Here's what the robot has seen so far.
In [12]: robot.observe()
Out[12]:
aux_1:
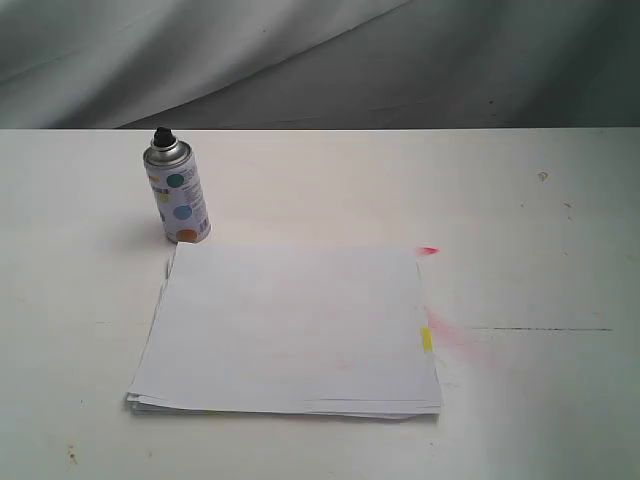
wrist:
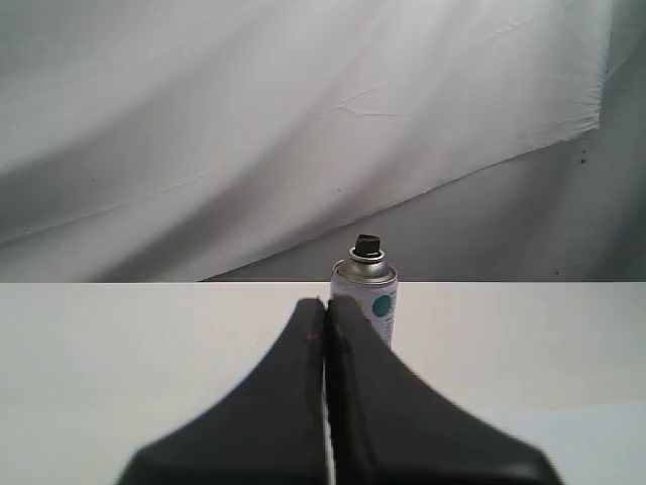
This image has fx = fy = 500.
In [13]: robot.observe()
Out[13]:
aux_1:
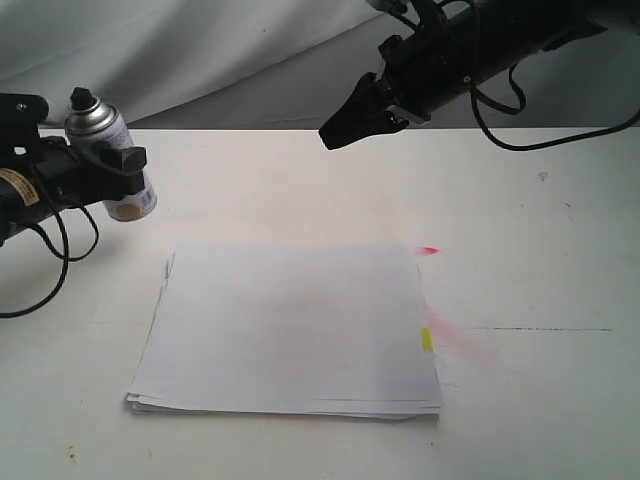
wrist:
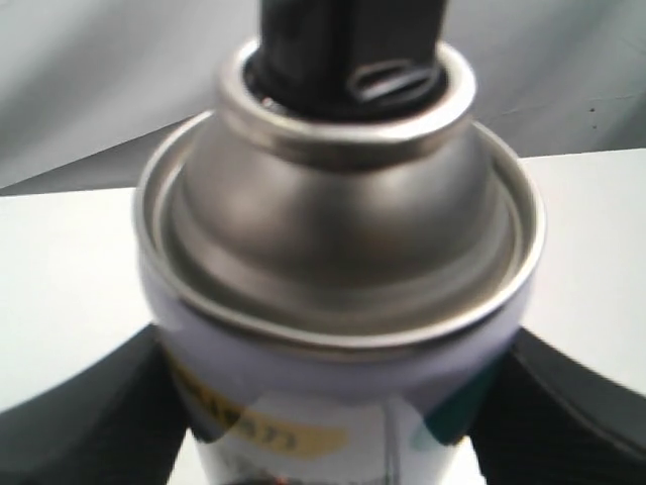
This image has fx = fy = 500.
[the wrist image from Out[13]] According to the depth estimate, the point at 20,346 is 28.3 centimeters from the camera.
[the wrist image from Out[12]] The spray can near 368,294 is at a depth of 41.8 centimeters.
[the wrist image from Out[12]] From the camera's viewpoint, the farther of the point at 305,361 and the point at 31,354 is the point at 31,354.
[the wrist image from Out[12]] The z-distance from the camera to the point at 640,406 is 48.0 centimeters.
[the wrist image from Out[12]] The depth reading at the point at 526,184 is 104.9 centimeters.
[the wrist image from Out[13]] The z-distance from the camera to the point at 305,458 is 7.8 centimeters.
